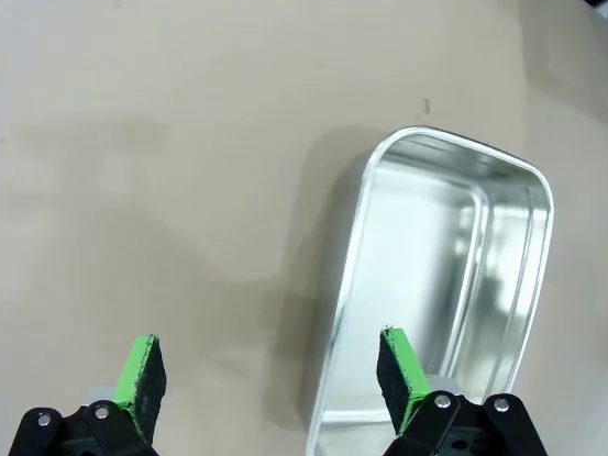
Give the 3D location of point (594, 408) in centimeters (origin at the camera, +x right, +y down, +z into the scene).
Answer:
(33.6, 20.5, 33.8)

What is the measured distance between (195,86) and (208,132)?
0.086 ft

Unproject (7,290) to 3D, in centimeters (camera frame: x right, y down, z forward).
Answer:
(-16.6, 3.5, 17.8)

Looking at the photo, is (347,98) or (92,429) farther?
(347,98)

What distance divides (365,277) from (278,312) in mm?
55

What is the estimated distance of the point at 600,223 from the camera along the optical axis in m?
0.30

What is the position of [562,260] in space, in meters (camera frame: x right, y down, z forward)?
(0.215, 0.026, 0.283)

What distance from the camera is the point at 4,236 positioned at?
0.574ft

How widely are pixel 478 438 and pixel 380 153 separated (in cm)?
12.7

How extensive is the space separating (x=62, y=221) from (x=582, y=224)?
38.2 cm

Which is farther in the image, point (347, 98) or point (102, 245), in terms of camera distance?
point (347, 98)

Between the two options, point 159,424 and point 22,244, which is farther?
point 159,424

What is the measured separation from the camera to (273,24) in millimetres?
203

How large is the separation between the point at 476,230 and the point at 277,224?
13.4 cm

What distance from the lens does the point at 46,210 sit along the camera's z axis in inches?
7.12

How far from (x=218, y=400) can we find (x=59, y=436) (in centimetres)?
14.9

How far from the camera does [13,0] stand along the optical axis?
0.16 m

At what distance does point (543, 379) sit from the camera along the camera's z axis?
0.971 feet

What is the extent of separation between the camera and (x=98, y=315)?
0.20 metres

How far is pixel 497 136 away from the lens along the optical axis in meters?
0.25

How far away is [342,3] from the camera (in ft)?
0.69
